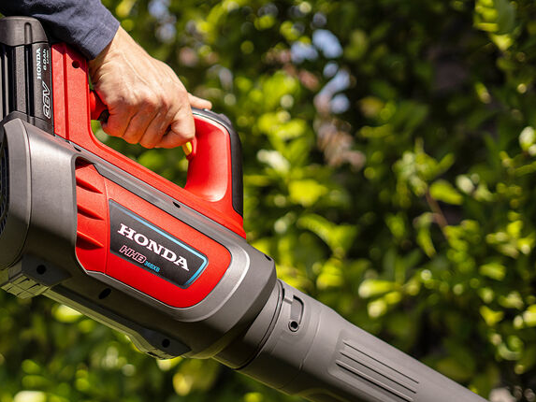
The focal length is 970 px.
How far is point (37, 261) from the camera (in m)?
0.776
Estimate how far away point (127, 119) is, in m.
0.853
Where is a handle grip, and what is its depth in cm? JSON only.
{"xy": [205, 156], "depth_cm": 93.1}
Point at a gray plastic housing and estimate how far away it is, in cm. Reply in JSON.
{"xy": [100, 293], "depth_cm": 80.3}
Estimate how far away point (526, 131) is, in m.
1.045
